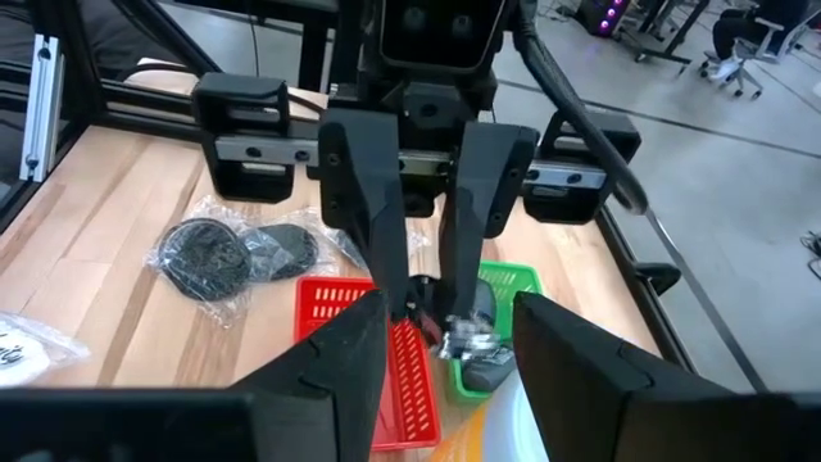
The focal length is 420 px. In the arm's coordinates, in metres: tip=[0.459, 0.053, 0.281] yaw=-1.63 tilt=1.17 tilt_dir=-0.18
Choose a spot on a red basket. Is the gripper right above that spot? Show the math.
Red basket: pixel (326, 294)
Going straight down, the gripper lands at: (429, 340)
Error right in the picture ≈ -0.028 m
Error up in the picture ≈ 0.179 m
Picture right, in the arm's axes = (cos(yaw), sin(yaw)) = (cos(-1.63), sin(-1.63)) = (-0.059, -0.998)
Picture up, in the arm's axes = (-sin(yaw), cos(yaw)) = (0.998, -0.059)
Move = error right × picture right + error up × picture up = -0.028 × (-0.059, -0.998) + 0.179 × (0.998, -0.059) = (0.180, 0.017) m
Goal = tip + move = (0.459, 0.053) + (0.180, 0.017) = (0.639, 0.070) m
Distance to move = √(0.180² + 0.017²) = 0.181 m
Lined up (within 0.02 m)? 0.181 ≥ 0.02, so no
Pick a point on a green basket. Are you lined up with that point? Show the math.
Green basket: pixel (511, 277)
Going straight down, the gripper lands at: (429, 340)
Error right in the picture ≈ 0.173 m
Error up in the picture ≈ 0.237 m
Picture right, in the arm's axes = (cos(yaw), sin(yaw)) = (cos(-1.63), sin(-1.63)) = (-0.059, -0.998)
Picture up, in the arm's axes = (-sin(yaw), cos(yaw)) = (0.998, -0.059)
Move = error right × picture right + error up × picture up = 0.173 × (-0.059, -0.998) + 0.237 × (0.998, -0.059) = (0.226, -0.187) m
Goal = tip + move = (0.459, 0.053) + (0.226, -0.187) = (0.685, -0.134) m
Distance to move = √(0.226² + (-0.187)²) = 0.293 m
Lined up (within 0.02 m)? 0.293 ≥ 0.02, so no
